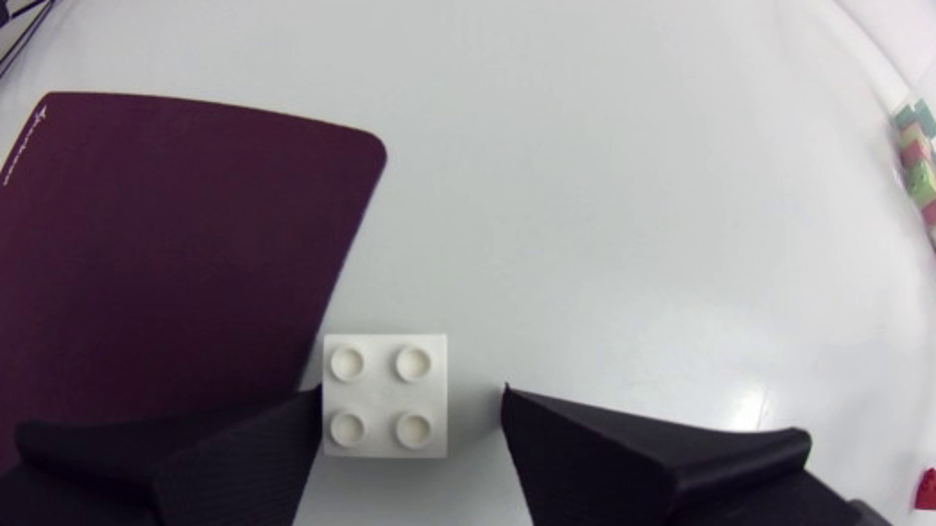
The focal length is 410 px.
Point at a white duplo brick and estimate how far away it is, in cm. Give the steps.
Pixel: (385, 394)
Edge pixels: (323, 396), (448, 396)
Apparent span = 448 - 323 = 125 px
Actual span ~ 3.2 cm
Distance from the camera = focal length * actual span / apparent span = 410 * 3.2 / 125 = 10.5 cm
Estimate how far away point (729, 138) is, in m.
0.13
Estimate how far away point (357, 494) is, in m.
0.11
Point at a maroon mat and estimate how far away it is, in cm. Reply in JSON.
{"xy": [126, 269], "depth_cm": 12.7}
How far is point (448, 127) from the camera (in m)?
0.14
